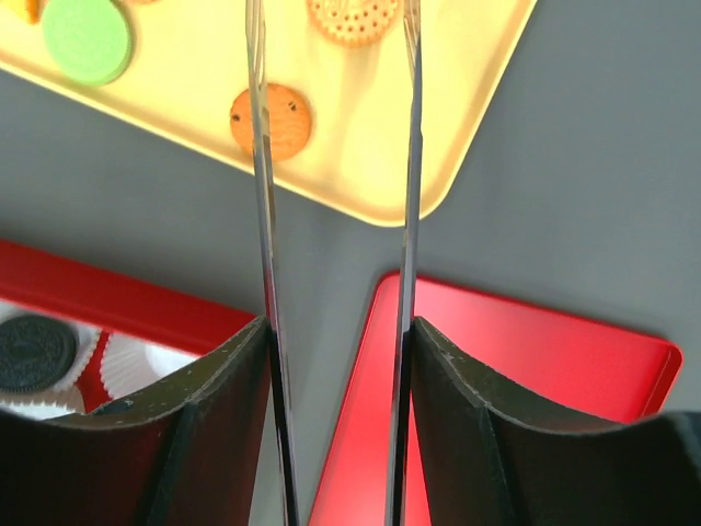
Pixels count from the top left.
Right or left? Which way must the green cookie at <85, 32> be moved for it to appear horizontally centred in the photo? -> Right
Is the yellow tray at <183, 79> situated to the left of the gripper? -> Yes
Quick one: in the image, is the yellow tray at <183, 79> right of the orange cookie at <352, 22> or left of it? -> Left
